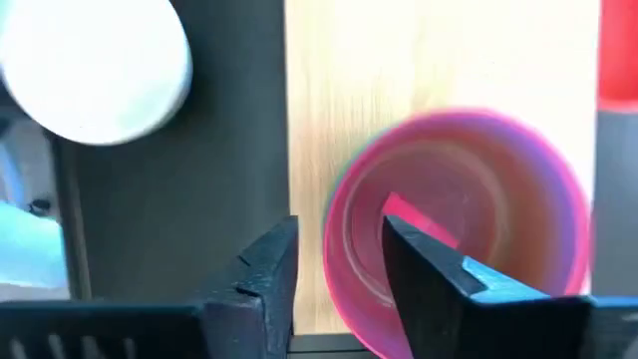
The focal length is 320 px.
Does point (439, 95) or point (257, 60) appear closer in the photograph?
point (439, 95)

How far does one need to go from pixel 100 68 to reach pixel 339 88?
25.5 cm

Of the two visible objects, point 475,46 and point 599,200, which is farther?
point 599,200

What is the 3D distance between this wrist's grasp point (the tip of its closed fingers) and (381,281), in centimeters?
8.5

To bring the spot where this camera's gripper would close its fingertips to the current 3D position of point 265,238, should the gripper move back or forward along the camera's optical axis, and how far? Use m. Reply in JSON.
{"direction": "back", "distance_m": 0.022}

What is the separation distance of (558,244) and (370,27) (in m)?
0.152

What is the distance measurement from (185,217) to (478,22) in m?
0.307

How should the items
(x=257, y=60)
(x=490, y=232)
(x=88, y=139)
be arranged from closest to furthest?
1. (x=490, y=232)
2. (x=88, y=139)
3. (x=257, y=60)

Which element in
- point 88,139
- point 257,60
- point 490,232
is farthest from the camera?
point 257,60

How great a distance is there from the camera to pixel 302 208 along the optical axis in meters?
0.200

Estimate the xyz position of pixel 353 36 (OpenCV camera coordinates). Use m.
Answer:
(0.021, -0.086, 0.196)

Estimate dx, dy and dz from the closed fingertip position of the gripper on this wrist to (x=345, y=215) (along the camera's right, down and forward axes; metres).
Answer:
(0.004, 0.000, 0.059)

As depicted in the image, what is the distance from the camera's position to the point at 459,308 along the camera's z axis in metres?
0.064

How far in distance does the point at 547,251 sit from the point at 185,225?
310 mm

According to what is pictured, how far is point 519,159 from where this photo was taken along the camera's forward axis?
153 mm

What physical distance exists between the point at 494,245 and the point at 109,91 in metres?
0.343

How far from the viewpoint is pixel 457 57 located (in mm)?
199

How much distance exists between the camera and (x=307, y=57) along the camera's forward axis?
7.68 inches

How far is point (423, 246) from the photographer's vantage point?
0.273 feet

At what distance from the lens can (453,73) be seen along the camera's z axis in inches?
7.85

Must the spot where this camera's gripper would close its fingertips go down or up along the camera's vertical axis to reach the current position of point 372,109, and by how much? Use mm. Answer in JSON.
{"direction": "up", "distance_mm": 62}

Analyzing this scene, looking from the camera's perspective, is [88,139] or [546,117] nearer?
[546,117]

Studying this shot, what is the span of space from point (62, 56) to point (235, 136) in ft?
0.559

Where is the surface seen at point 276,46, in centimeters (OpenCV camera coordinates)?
(-4.2, -13.7, 33.4)

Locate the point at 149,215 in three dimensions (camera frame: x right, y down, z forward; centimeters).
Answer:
(-17.6, 3.7, 34.0)

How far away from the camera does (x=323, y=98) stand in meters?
0.197

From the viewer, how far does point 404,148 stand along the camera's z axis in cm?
16.9
